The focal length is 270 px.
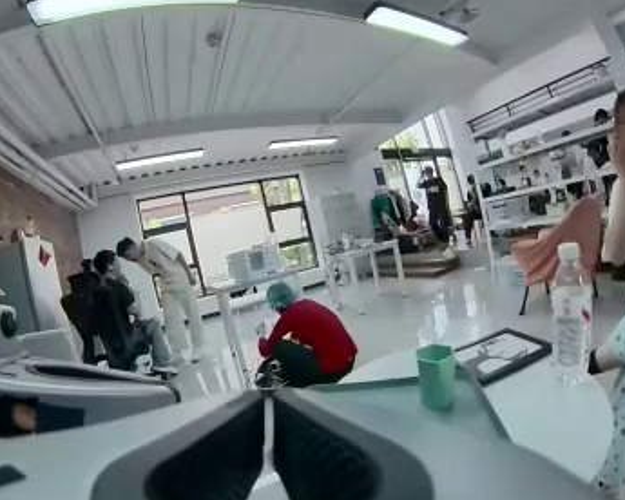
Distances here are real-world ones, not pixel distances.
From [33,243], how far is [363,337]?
116.05 inches

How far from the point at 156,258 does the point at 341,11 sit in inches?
110.43

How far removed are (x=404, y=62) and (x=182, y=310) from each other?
12.844 ft

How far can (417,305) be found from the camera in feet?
10.08

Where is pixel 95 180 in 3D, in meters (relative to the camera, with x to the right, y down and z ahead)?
(-3.521, -1.187, 3.569)

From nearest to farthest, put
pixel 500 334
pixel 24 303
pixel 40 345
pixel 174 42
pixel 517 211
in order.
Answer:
pixel 500 334, pixel 40 345, pixel 24 303, pixel 174 42, pixel 517 211

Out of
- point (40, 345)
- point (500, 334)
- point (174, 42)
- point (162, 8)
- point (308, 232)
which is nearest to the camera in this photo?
point (500, 334)

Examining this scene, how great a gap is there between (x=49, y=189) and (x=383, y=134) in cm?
537.4

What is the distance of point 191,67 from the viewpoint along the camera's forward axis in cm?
214.5

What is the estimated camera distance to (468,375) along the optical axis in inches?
18.34

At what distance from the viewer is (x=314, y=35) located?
2.22m

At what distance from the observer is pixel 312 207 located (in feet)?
15.78

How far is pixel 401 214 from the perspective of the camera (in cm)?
514.1

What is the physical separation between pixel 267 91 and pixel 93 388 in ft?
11.49

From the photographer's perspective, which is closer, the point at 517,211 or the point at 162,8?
the point at 162,8

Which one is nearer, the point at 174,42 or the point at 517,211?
the point at 174,42

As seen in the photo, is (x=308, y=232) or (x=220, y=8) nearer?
(x=220, y=8)

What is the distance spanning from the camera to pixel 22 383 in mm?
74

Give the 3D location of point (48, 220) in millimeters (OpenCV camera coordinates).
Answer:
(-3485, -425, 2628)

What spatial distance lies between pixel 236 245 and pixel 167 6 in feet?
11.74

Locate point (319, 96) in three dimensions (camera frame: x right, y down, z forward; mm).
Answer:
(144, -2050, 3438)

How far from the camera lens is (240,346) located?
7.152 ft

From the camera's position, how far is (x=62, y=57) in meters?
1.34
